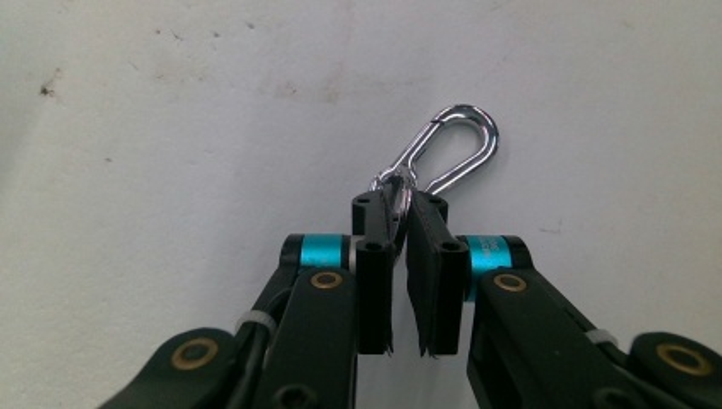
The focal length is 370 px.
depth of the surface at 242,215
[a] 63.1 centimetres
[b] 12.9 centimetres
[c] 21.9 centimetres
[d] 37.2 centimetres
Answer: b
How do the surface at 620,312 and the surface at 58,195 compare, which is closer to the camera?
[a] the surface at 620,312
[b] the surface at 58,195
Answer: a
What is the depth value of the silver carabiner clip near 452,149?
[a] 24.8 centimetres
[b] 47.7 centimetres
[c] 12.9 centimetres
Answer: c
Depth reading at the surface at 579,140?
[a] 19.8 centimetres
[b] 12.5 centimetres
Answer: b
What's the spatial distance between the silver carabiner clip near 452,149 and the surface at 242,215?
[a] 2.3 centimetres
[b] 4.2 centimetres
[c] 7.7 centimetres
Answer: c
